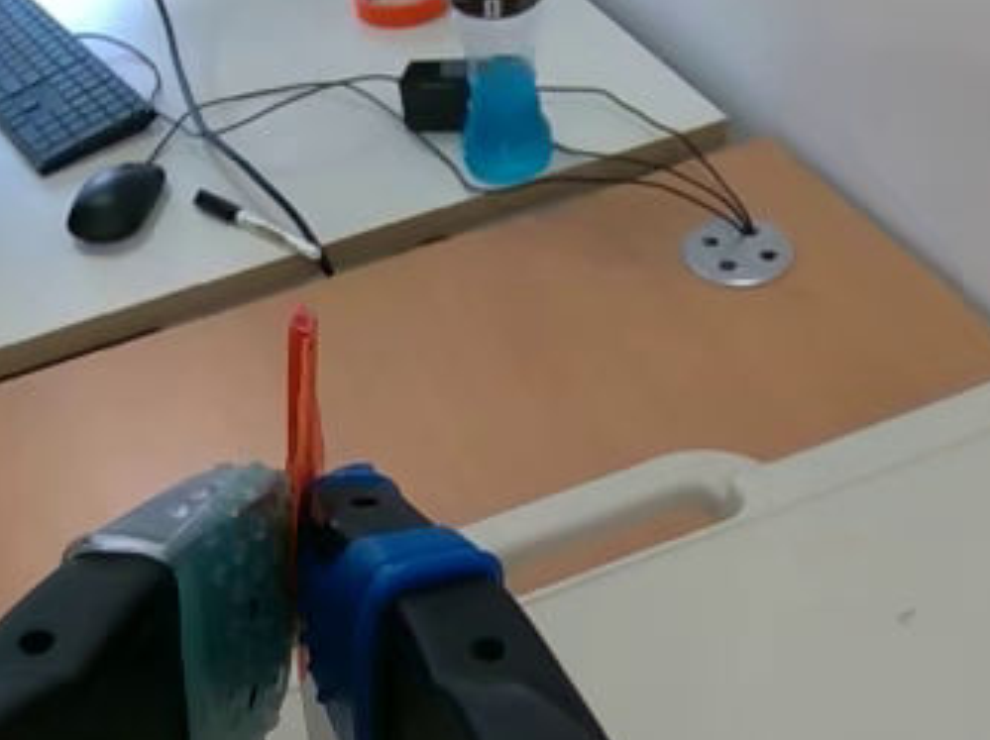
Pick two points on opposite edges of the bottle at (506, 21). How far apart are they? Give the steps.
Actual span: about 5.7 cm
Edge pixels: (455, 23), (535, 21)
Span in the image = sqrt((535 - 455)^2 + (23 - 21)^2) = 80 px
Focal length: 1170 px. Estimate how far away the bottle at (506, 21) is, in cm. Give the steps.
Distance = focal length * actual span / span in the image = 1170 * 5.7 / 80 = 83.4 cm
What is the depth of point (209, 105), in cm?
103.6
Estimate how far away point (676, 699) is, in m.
0.342
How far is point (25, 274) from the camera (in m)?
0.892
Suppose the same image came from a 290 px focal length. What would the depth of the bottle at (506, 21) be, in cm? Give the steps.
Distance = focal length * actual span / span in the image = 290 * 5.7 / 80 = 20.7 cm
